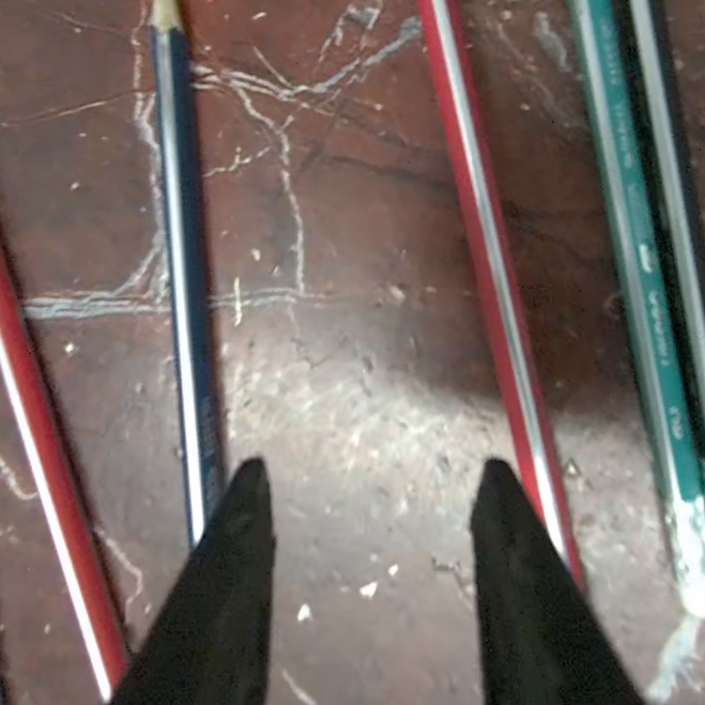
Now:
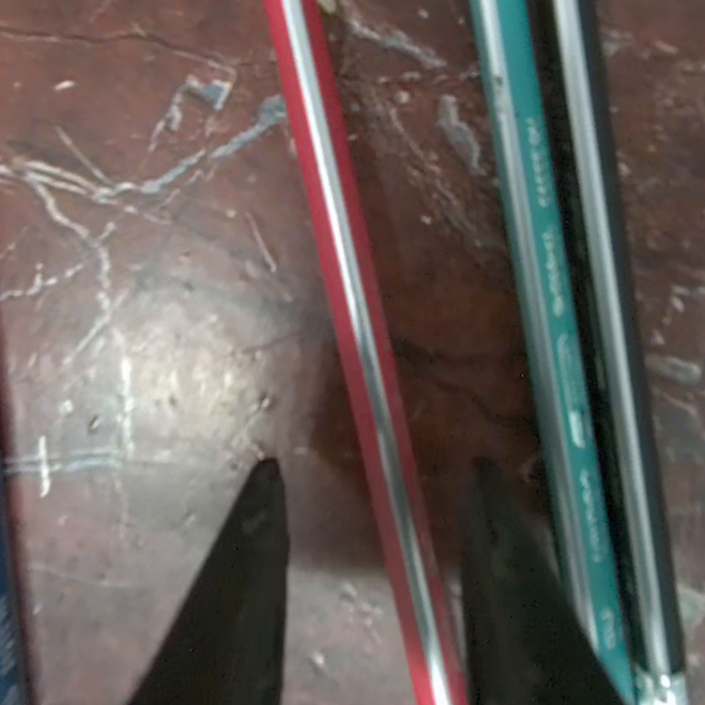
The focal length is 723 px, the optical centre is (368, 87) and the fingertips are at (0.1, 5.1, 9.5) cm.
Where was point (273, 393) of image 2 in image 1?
[410, 244]
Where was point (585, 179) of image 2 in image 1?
[648, 69]
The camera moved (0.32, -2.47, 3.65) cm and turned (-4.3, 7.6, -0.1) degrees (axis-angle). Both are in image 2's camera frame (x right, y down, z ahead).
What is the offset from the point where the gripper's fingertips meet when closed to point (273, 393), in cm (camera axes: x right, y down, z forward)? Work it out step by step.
Same point in image 1: (410, 244)
Lens distortion: small
Without the rotation = (410, 244) rotated by (4.3, -7.6, 0.1) degrees = (314, 188)
Parallax in y = 188 - 393 = -205 px
Pixels from centre = 188 - 87 = 101 px
Depth = (focal length * move down - pixels from centre * move ahead) / parallax = (723 * (-2.47) - 101 * 3.65) / (-205) = (-1785.81 - 368.65) / (-205) = -2154.46 / (-205) = 10.5 cm
Right of the camera ~ -1.4 cm
Down from the camera ~ 4.2 cm
From the fingertips = (right, down, depth) - fingertips = (-1.4, 4.2, 10.5) - (0.1, 5.1, 9.5) = (-1.5, -0.9, 1.0) cm
Between the fingers? maybe
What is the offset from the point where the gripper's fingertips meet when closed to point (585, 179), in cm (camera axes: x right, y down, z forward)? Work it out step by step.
Same point in image 1: (648, 69)
Lens distortion: small
Without the rotation = (648, 69) rotated by (4.3, -7.6, 0.1) degrees = (544, 17)
Parallax in y = 17 - 179 = -162 px
Pixels from centre = 17 - 87 = -70 px
Depth = (focal length * move down - pixels from centre * move ahead) / parallax = (723 * (-2.47) - (-70) * 3.65) / (-162) = (-1785.81 - (-255.5)) / (-162) = -1530.31 / (-162) = 9.4 cm
Right of the camera = (x - centre x) * depth / focal length = (585 - 368) * 9.4 / 723 = 2.8 cm
Down from the camera = (y - centre y) * depth / focal length = (179 - 87) * 9.4 / 723 = 1.2 cm
From the fingertips = (right, down, depth) - fingertips = (2.8, 1.2, 9.4) - (0.1, 5.1, 9.5) = (2.7, -3.9, -0.1) cm
Between the fingers? no
